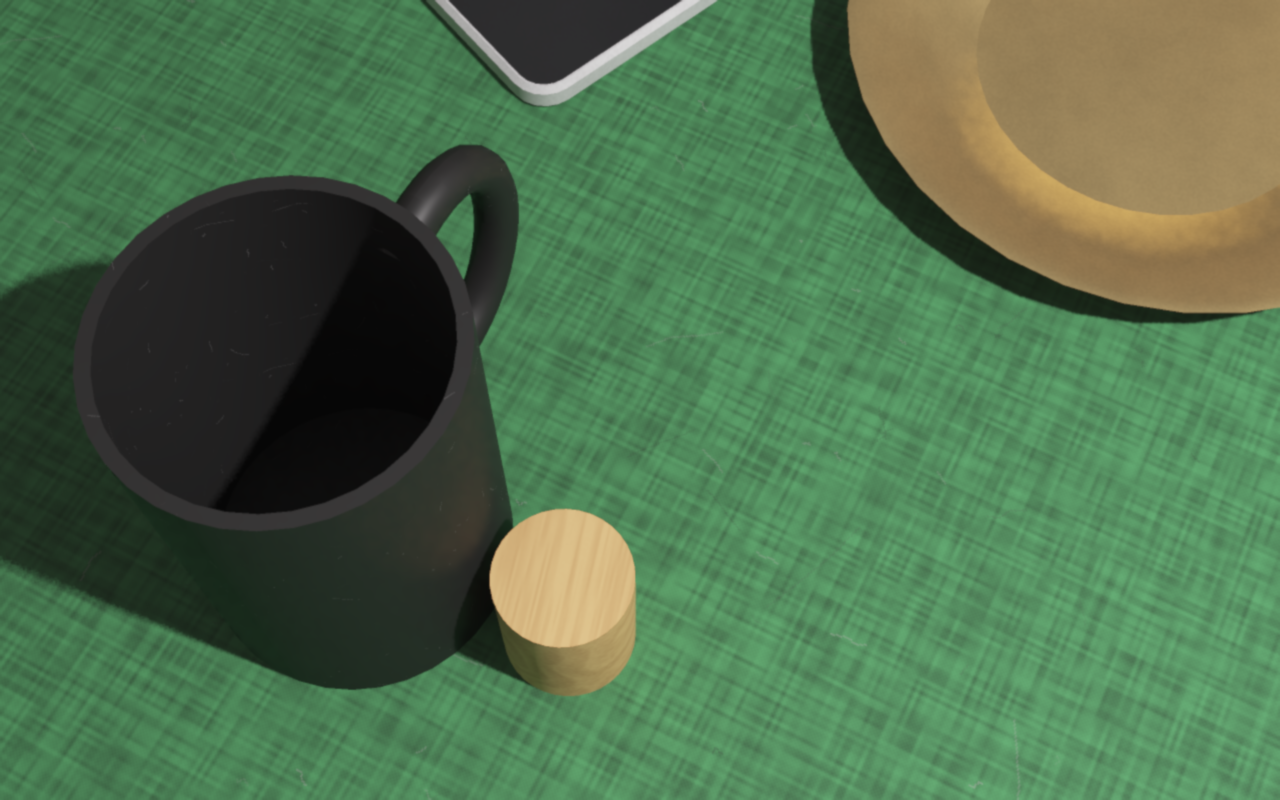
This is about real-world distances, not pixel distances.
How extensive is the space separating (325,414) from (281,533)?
0.11 metres

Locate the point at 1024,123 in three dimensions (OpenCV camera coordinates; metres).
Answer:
(0.099, -0.071, 0.419)

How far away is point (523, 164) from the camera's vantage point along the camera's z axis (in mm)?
418

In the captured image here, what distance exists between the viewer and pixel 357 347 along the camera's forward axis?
35.5cm

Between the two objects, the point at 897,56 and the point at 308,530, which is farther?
the point at 897,56

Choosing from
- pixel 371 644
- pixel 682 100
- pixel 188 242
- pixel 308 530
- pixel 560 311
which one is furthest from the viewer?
pixel 682 100

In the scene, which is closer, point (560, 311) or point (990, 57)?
point (560, 311)

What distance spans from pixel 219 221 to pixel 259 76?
0.14m

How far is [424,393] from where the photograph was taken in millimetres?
368

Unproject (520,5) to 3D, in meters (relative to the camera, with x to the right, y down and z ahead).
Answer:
(-0.032, -0.105, 0.430)

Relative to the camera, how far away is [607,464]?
1.254ft

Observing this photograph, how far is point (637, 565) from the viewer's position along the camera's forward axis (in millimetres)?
371

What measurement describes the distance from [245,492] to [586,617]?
96 mm

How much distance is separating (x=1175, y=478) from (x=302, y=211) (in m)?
0.21

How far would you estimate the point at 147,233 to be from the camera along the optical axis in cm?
29.4

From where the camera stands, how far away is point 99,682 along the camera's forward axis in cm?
36.0

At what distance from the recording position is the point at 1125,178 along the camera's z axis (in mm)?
412
